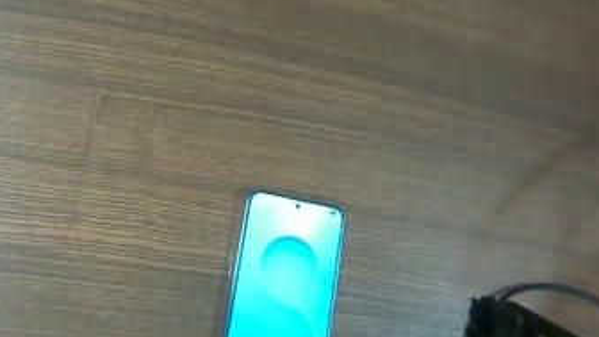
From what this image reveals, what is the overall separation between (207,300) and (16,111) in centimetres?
17.1

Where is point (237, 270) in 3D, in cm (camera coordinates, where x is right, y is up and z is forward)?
(-4.1, -6.6, 37.9)

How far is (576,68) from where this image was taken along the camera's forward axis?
524 millimetres

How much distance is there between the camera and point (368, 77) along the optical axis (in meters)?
0.441

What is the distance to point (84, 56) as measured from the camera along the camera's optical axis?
0.358 meters

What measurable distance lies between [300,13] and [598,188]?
288 mm

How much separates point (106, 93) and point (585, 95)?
0.399 metres

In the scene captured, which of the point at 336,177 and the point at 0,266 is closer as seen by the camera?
the point at 0,266

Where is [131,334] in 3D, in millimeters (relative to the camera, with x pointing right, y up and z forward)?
(-104, -102, 353)

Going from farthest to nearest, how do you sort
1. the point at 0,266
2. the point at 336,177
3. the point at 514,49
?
the point at 514,49 → the point at 336,177 → the point at 0,266

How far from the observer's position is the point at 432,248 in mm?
445

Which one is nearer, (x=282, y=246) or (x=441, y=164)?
(x=282, y=246)

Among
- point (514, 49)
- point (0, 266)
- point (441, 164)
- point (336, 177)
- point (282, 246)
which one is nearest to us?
point (0, 266)

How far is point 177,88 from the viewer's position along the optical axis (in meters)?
0.381

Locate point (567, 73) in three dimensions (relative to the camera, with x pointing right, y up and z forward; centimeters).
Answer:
(22.3, 8.1, 51.9)

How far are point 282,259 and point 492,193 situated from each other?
0.183 m

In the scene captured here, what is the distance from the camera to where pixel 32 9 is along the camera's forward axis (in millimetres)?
348

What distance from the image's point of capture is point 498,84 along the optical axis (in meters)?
0.488

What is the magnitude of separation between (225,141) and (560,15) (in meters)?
0.325

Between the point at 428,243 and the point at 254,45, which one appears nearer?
the point at 254,45

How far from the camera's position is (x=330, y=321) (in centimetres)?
40.1

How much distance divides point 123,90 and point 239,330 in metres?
0.172

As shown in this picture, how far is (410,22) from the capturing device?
18.19 inches
